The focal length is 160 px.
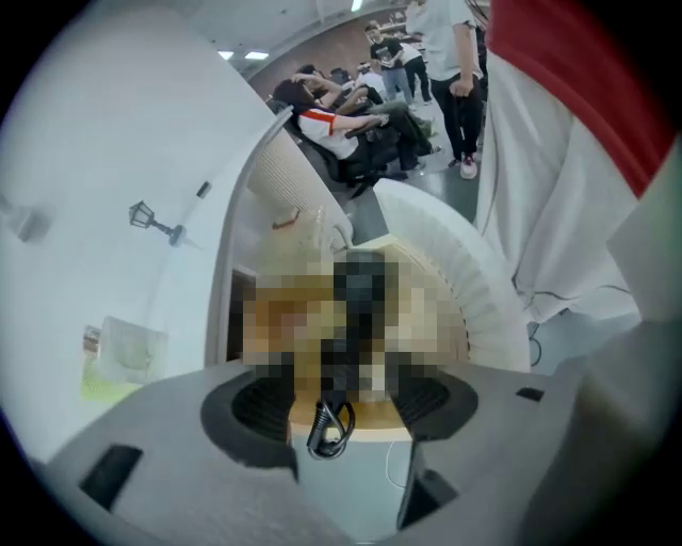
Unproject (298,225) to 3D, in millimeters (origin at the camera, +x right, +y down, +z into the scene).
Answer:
(-182, -192, 649)

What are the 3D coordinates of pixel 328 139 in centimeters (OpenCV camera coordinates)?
(-7.9, -77.6, 78.5)

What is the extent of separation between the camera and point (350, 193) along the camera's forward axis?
1306 millimetres

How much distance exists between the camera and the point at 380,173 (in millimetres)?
1208

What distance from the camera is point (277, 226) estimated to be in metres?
0.694

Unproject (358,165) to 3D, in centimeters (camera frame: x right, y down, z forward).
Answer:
(11.4, -73.3, 99.7)

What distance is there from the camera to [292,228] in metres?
0.653

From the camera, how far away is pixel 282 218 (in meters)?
0.689

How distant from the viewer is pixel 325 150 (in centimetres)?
85.6

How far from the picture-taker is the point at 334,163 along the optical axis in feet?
3.099

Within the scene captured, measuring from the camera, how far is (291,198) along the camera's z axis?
2.166ft

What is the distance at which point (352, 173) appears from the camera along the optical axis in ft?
3.419
